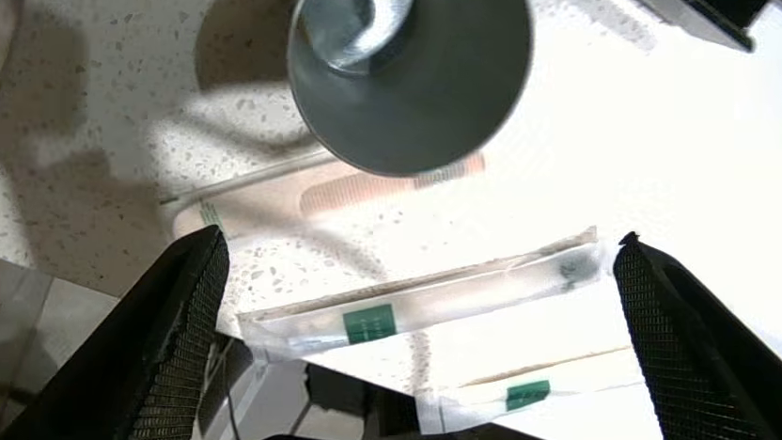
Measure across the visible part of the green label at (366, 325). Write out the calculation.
Physical size ≈ 2.8 cm
Opposite edges: (346, 330), (394, 319)
Size in pixels = √((394 − 346)² + (330 − 319)²) = 49 px
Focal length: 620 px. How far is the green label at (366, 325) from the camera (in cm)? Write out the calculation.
Distance from the camera = focal length × physical size / size in pixels = 620 × 2.8 / 49 = 35.4 cm
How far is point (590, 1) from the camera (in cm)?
30.2
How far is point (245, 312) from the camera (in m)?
0.35
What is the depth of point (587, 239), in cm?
36.8
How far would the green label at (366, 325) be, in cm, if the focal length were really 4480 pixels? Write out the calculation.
Distance from the camera = focal length × physical size / size in pixels = 4480 × 2.8 / 49 = 256.0 cm
